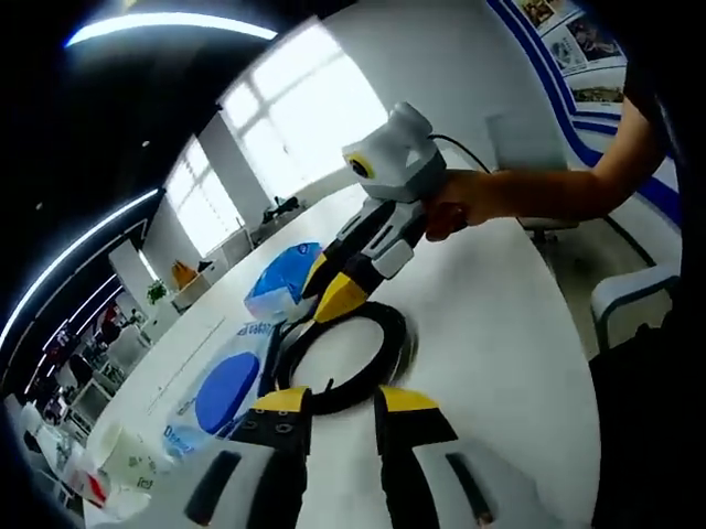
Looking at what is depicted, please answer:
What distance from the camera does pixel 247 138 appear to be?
94.14 inches

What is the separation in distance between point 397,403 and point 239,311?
18.51 inches

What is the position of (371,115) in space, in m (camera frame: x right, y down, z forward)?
(0.224, -1.586, 1.837)

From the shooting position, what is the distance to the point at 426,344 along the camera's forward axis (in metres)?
0.17

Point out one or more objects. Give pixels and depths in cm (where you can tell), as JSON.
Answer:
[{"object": "blue tissue pack", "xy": [284, 281], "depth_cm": 29.6}, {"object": "cable", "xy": [364, 369]}, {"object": "paper cup", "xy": [127, 456]}]

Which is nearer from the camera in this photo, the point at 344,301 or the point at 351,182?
the point at 344,301

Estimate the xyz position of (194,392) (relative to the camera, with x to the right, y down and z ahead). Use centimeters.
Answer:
(-19.5, 14.5, 22.2)

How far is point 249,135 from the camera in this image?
7.731ft

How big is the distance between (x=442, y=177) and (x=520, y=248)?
0.390 ft

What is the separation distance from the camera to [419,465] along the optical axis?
5.0 centimetres

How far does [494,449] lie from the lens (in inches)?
3.16

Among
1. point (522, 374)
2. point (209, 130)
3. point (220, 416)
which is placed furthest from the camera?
point (209, 130)

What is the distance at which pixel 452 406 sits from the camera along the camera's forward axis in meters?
0.12

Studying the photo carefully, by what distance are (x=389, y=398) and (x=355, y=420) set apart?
7.2 cm

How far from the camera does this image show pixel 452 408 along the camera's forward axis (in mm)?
117

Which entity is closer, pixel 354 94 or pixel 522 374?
pixel 522 374

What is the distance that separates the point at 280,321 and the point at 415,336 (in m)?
0.16

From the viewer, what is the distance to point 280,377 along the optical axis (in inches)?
8.15
